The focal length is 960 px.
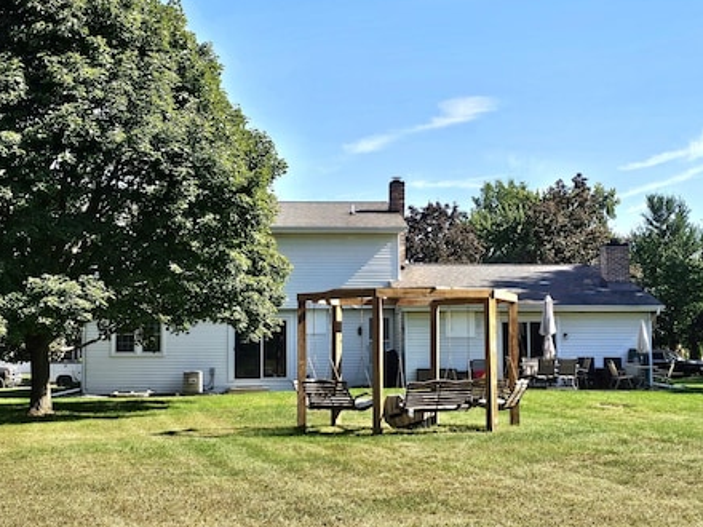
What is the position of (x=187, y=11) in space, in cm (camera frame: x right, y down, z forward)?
(-389, -597, 2290)

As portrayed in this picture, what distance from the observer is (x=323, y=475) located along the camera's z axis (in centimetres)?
1100

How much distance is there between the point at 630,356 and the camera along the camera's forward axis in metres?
30.9

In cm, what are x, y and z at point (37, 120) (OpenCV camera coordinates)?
(-611, -279, 1888)

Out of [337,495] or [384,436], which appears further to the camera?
[384,436]

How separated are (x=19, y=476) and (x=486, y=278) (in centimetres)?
2494

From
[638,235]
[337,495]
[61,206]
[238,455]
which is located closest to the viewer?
[337,495]

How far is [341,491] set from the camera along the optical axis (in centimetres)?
983

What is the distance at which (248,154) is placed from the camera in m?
20.9

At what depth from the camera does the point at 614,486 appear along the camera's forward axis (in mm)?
9659

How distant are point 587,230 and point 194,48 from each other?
41.9m

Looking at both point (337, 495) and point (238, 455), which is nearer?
point (337, 495)

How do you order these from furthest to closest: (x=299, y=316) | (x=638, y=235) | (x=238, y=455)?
(x=638, y=235) > (x=299, y=316) > (x=238, y=455)

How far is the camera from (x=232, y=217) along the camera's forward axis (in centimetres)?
1979

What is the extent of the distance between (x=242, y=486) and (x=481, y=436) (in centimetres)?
519

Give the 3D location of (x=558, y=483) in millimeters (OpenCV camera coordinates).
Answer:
(2144, 2276, 9937)

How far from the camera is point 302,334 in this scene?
1630 cm

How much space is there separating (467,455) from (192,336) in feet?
64.7

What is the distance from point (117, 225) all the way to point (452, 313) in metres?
13.5

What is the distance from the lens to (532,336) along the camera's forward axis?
31.4 m

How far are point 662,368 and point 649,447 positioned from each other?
28.2m

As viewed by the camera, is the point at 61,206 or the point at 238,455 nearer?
the point at 238,455

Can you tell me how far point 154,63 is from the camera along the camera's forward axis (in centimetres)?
2042
